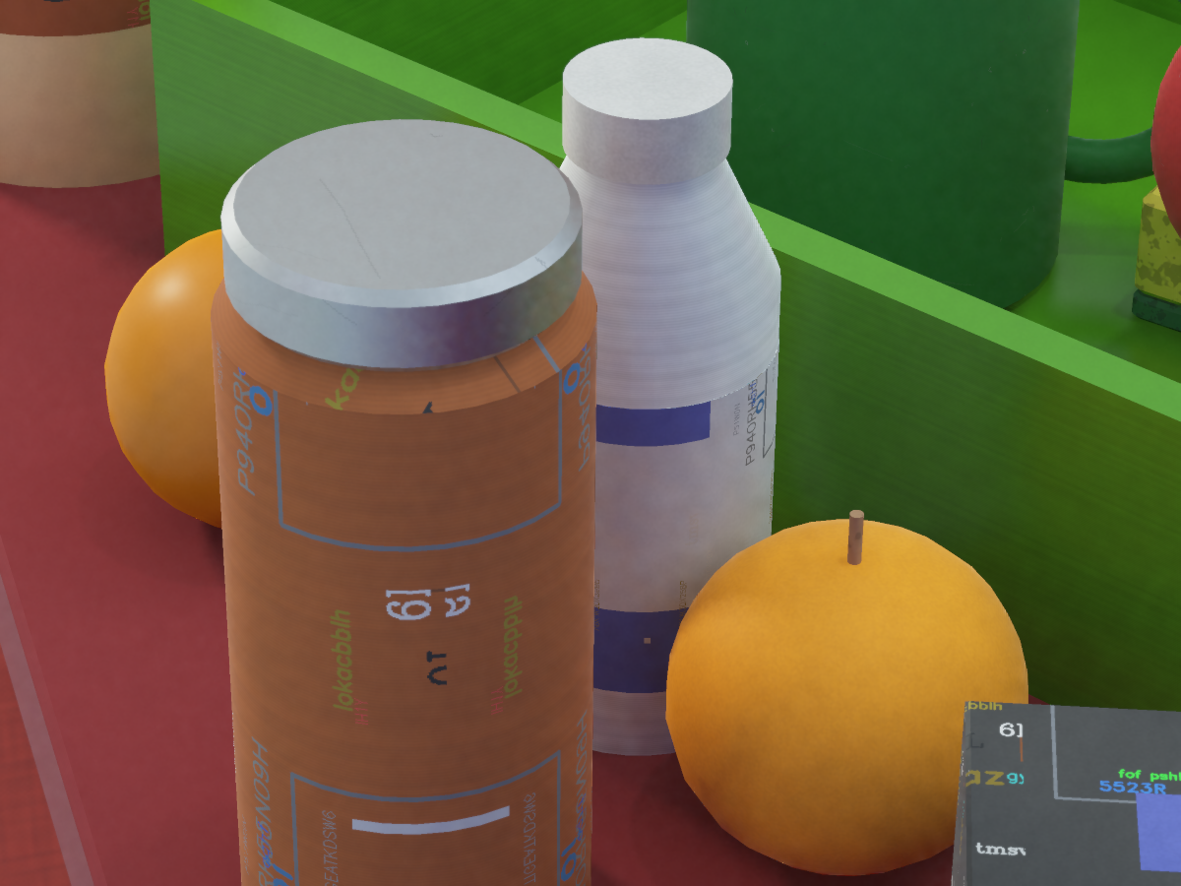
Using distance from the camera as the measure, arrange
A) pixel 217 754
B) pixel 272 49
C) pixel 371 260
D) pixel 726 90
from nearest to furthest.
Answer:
pixel 371 260 → pixel 726 90 → pixel 217 754 → pixel 272 49

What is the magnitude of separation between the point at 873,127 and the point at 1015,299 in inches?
2.46

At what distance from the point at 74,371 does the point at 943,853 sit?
0.786ft

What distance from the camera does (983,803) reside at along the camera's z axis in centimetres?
61.7

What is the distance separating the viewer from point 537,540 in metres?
0.634

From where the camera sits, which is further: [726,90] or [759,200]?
[759,200]

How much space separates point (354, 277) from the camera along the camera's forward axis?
605 millimetres

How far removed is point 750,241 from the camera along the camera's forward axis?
2.299ft

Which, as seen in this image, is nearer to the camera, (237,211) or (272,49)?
(237,211)

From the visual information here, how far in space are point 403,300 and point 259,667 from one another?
82mm

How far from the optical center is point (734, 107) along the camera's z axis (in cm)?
84.6

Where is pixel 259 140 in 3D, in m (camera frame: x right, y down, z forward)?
(-0.071, -0.065, 0.842)

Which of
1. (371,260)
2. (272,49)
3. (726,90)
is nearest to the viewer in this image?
(371,260)

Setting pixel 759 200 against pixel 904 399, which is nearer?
pixel 904 399

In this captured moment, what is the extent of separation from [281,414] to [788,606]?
113mm

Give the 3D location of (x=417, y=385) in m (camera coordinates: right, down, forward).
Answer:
(-0.027, -0.009, 0.610)

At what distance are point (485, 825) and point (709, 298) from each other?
0.340ft

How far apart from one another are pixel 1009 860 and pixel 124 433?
0.808 ft

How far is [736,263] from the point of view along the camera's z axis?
0.697 metres

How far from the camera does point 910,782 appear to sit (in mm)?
680

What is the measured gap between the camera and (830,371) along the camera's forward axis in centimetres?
75.7

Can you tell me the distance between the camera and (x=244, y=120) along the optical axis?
84.2 centimetres

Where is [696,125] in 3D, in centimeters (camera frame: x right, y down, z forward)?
(1.8, -5.5, 68.1)
